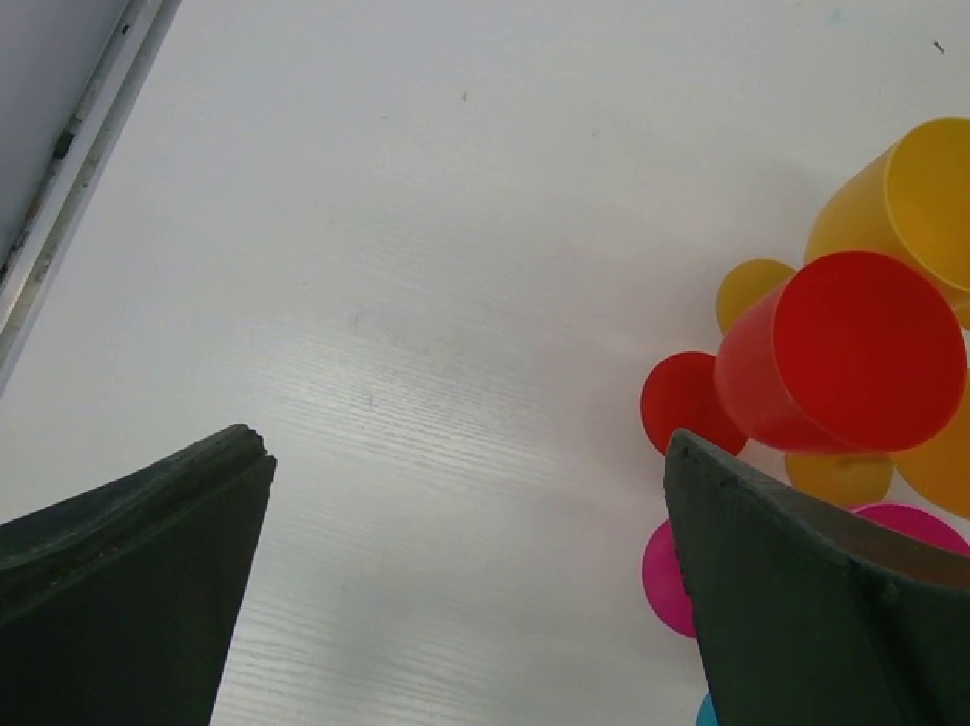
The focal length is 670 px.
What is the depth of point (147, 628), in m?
0.10
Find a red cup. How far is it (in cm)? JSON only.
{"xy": [841, 359], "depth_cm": 29.8}
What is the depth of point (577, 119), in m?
0.46
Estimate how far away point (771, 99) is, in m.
0.48
